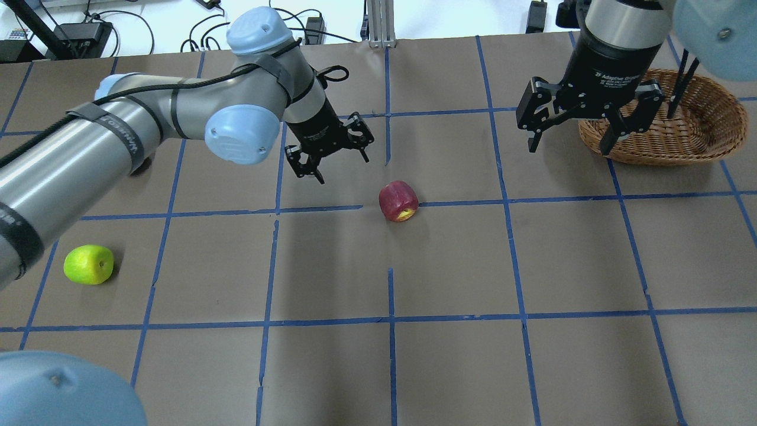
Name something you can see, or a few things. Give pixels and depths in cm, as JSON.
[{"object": "aluminium frame post", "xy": [381, 13], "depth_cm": 97.1}, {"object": "black power adapter", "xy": [537, 16], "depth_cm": 115.5}]
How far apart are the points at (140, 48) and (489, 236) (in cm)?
114.1
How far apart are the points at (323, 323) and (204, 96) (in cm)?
47.6
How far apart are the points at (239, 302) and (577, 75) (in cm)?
69.7
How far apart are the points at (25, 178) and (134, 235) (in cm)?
60.1
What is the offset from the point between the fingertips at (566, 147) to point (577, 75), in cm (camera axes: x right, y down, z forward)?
-4.2, -5.6, -11.7
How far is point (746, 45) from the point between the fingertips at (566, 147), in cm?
30.7
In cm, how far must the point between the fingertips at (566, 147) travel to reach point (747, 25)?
31.7
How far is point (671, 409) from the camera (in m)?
0.701
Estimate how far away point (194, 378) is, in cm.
76.3
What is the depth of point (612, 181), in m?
0.877
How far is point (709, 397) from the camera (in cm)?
70.5
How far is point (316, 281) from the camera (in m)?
0.827
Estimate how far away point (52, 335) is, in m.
0.805
